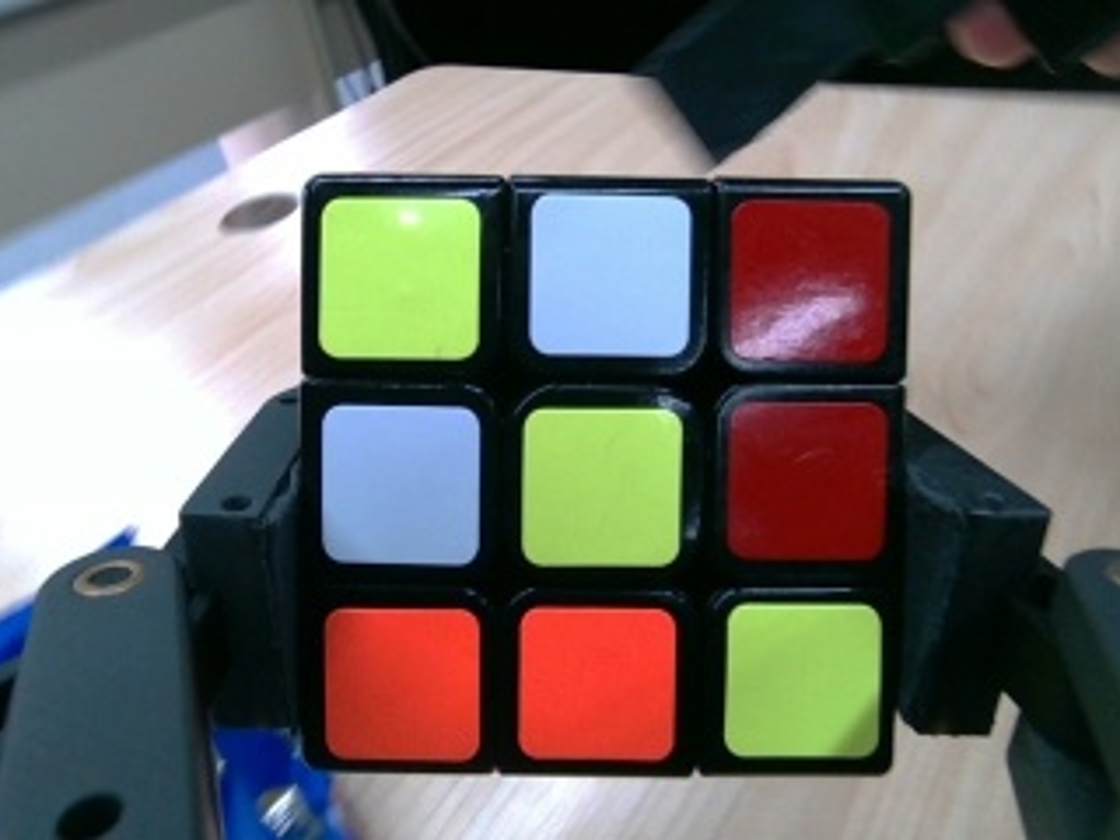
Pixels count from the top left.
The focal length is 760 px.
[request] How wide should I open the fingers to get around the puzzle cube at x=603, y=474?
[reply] 62 mm
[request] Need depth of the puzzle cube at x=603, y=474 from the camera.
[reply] 77 mm
